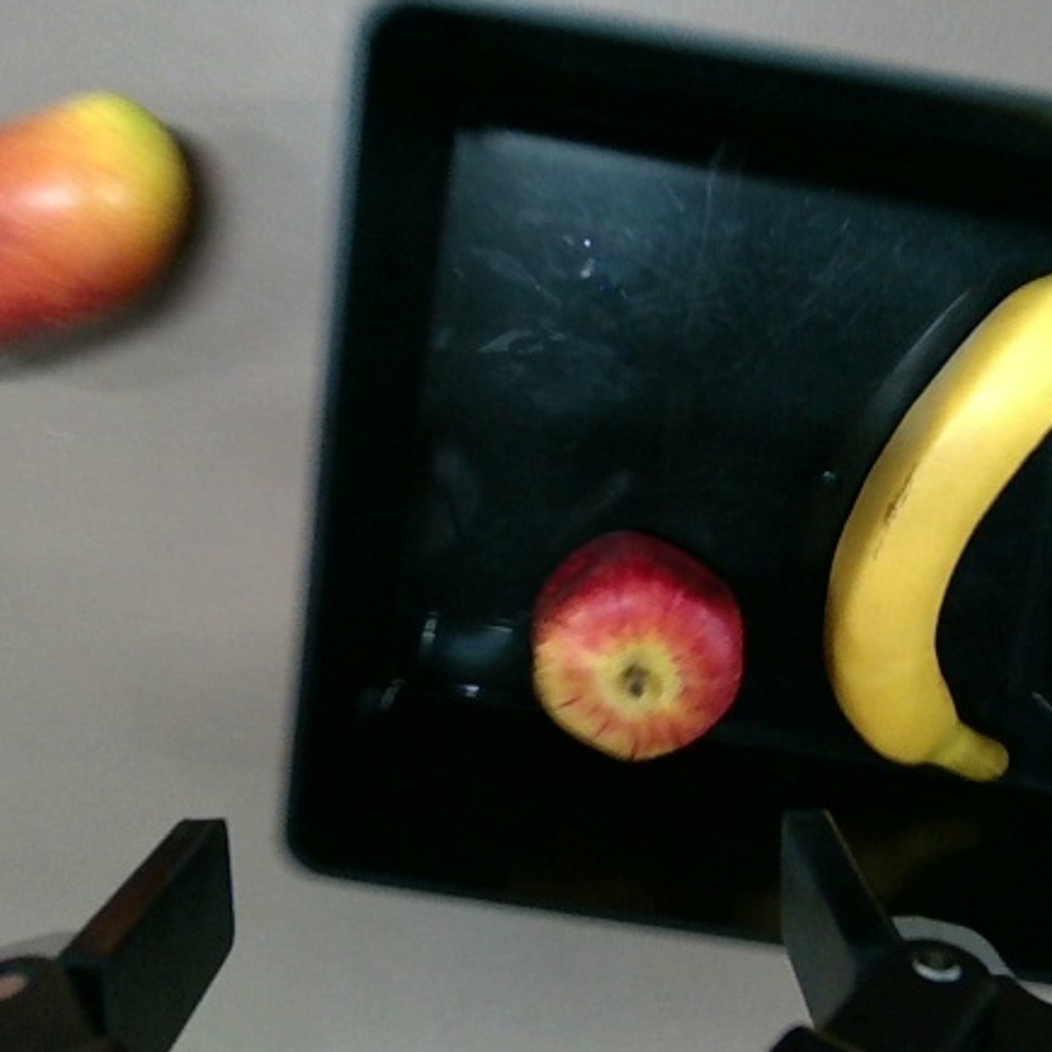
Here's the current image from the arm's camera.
Q1. If the banana were packed so it is in the same image column as the apple, would that mean pushing it left?
A1. Yes

Q2. Would sliding the apple a little leftward in the image bring it nearer to the banana?
A2. No

